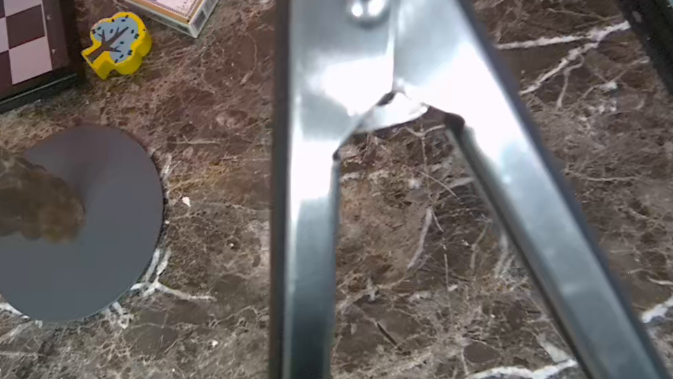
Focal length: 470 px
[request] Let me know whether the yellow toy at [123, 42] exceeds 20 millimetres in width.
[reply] yes
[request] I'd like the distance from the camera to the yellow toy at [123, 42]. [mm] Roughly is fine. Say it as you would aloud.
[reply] three hundred ninety-two millimetres
